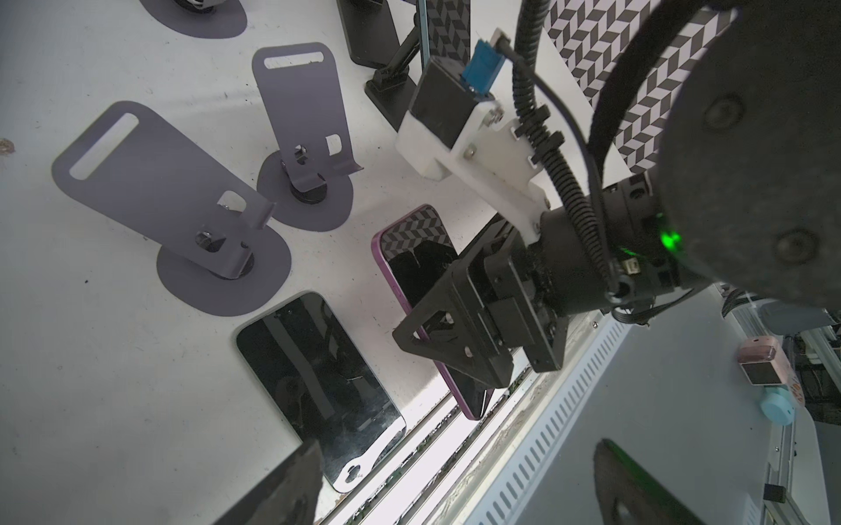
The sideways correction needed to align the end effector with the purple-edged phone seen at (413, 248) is 0.02 metres left.
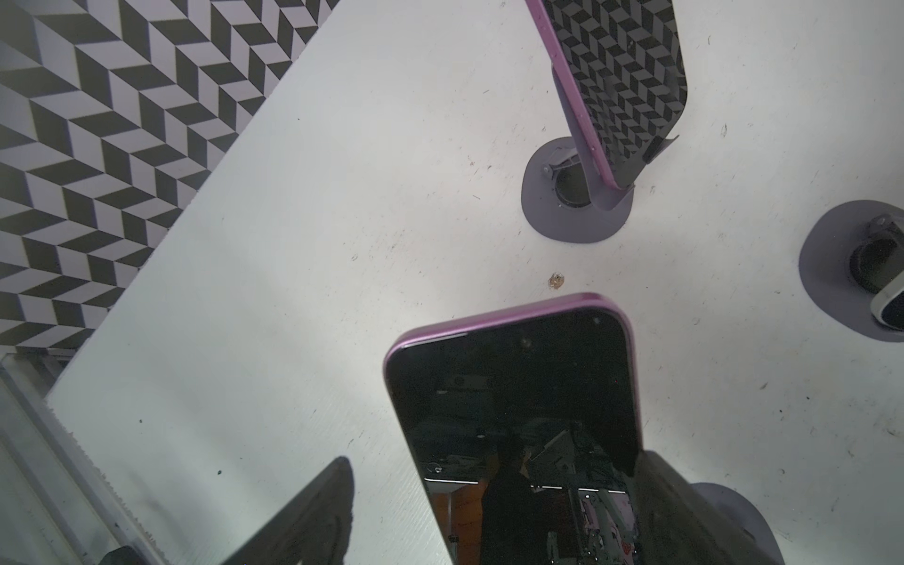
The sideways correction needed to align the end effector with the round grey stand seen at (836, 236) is 0.24 metres right.
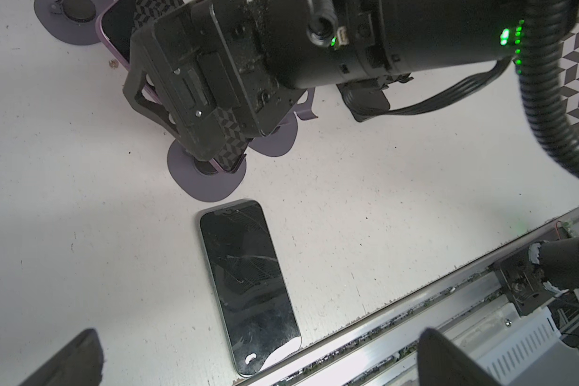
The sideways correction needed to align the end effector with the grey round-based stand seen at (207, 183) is 0.04 metres left.
